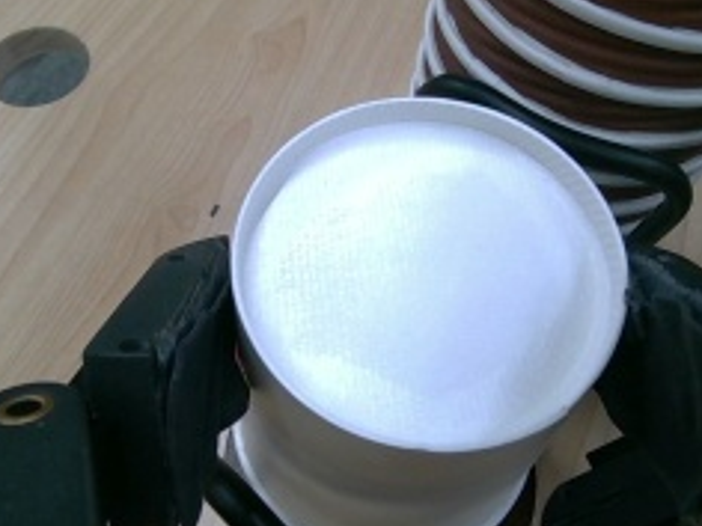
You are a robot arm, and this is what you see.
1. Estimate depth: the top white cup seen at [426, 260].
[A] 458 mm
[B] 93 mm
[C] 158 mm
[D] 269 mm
B
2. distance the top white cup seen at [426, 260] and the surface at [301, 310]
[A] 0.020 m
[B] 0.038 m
A
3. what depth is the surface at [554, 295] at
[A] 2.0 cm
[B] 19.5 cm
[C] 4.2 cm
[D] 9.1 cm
D
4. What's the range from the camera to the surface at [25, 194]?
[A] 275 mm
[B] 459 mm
A
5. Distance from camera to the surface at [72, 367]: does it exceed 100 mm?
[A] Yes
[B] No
A
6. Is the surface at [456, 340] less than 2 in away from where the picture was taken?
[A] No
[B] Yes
A
